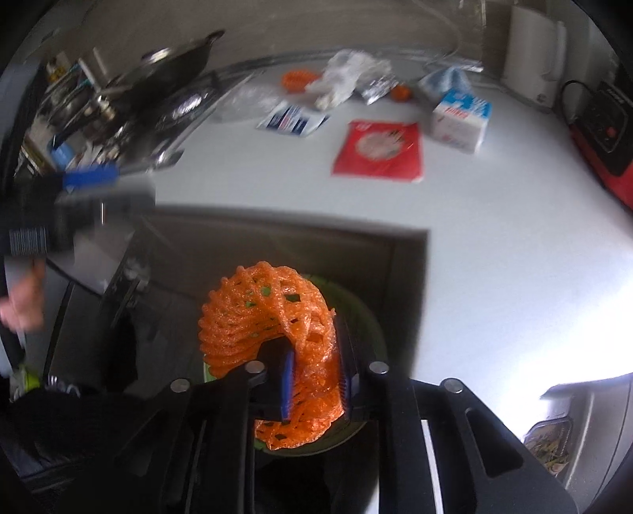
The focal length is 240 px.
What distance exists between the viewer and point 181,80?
404 millimetres

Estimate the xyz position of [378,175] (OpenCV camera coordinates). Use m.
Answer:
(0.063, -0.086, 0.229)

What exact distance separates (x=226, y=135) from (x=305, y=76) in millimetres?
185

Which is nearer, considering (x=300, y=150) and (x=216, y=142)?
(x=300, y=150)

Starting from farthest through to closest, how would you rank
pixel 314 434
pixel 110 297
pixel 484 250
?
pixel 110 297
pixel 484 250
pixel 314 434

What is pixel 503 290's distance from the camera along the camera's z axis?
15.3 centimetres

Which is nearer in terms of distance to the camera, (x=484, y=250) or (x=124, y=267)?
(x=484, y=250)

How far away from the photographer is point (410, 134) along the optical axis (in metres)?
0.25

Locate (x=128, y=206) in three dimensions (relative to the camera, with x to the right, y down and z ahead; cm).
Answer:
(-10.8, -3.1, 10.8)

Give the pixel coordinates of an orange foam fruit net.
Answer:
(269, 316)

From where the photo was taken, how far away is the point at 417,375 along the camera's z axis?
0.463ft

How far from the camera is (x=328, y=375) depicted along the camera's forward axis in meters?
0.10

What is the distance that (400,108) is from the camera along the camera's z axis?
0.984ft

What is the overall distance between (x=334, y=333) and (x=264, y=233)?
22.8 centimetres

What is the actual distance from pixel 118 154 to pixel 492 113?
34.15 inches

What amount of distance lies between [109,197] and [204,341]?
98mm

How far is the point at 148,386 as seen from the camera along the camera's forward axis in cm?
100.2

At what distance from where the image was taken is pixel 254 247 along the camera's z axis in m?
0.35
